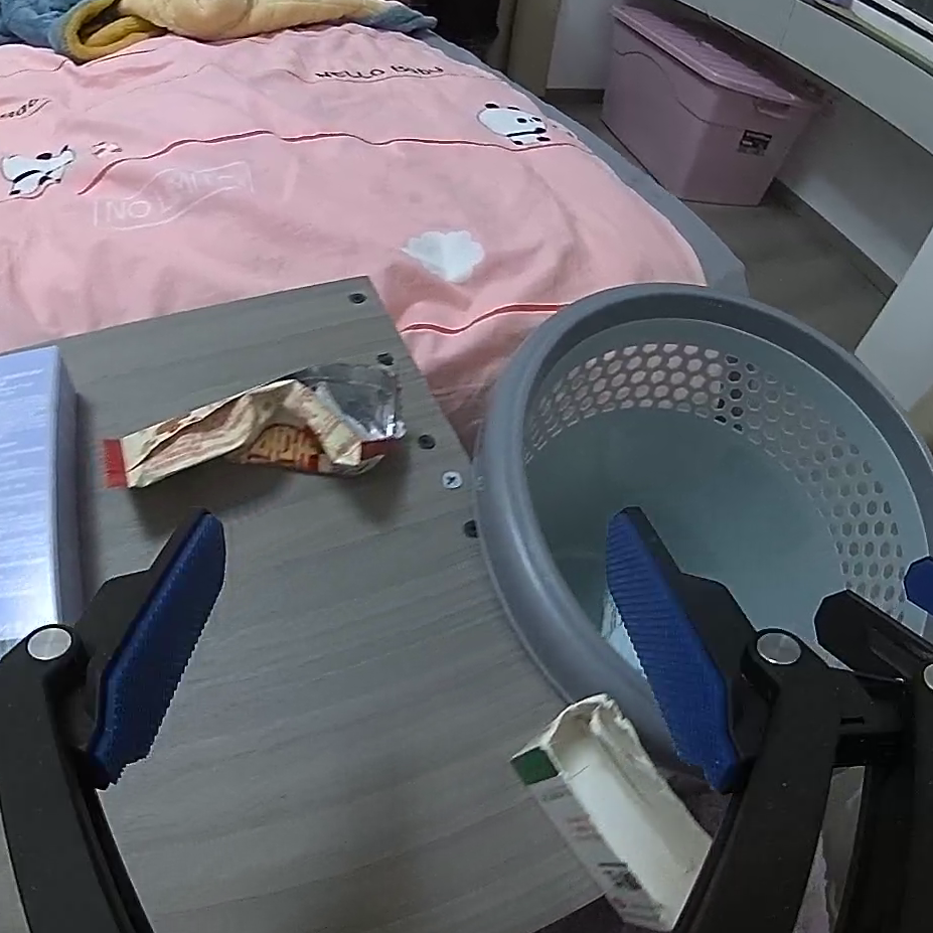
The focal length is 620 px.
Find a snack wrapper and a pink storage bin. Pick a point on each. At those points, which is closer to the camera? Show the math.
Snack wrapper: at (336, 420), depth ≈ 23.0 cm
Pink storage bin: at (711, 125), depth ≈ 152.3 cm
Comparison: 23.0 < 152.3
Answer: snack wrapper
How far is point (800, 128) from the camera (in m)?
1.55
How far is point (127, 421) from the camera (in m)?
0.26
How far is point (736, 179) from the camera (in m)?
1.70
